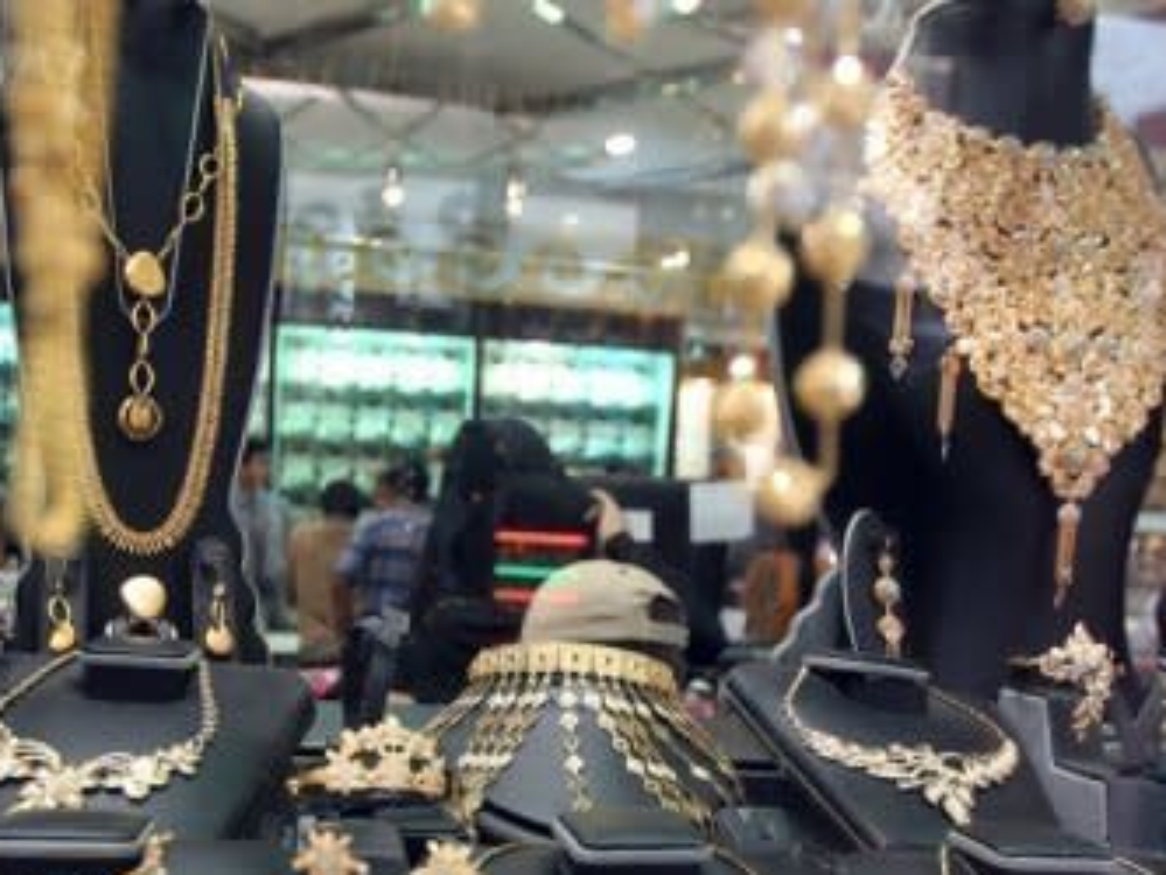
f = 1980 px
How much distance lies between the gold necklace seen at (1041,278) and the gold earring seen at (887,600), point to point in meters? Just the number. 0.205
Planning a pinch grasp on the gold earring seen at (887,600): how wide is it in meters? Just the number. 0.014
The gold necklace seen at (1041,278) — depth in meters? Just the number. 1.142
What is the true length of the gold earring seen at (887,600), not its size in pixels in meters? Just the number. 0.067
